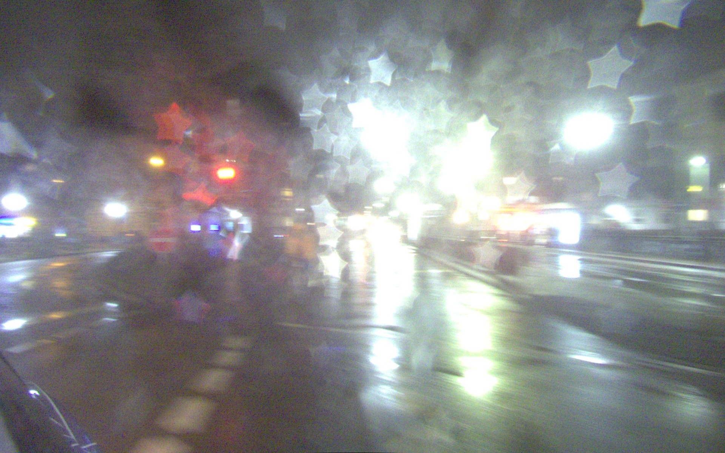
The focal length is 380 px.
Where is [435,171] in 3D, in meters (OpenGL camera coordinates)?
(5.62, 3.68, -26.77)

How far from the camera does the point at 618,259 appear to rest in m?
16.8

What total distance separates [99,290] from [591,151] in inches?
2352

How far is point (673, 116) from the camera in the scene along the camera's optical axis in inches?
207

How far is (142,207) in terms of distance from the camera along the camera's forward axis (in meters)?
54.9

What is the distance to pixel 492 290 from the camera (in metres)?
8.84

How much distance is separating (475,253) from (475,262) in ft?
1.03

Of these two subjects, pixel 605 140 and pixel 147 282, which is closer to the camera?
pixel 147 282

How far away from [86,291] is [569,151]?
197 ft

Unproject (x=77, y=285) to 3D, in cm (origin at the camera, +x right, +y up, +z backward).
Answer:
(-818, -171, -1102)

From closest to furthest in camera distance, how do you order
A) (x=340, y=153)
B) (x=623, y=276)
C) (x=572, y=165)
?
(x=623, y=276) → (x=340, y=153) → (x=572, y=165)

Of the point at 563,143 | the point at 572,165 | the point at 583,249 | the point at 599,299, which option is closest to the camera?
the point at 599,299

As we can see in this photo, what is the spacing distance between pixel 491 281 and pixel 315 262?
4.55 meters

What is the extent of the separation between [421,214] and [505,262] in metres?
14.3

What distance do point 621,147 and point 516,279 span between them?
173 feet

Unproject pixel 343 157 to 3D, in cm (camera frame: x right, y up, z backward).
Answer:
(-136, 633, -3652)

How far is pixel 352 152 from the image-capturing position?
126ft

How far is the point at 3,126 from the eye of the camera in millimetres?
21875

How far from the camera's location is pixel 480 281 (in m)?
10.1

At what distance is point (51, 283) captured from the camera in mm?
11628

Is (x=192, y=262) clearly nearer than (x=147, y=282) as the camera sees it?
No

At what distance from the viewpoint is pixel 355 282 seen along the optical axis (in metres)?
11.0

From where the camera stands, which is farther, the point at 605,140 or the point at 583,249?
the point at 605,140
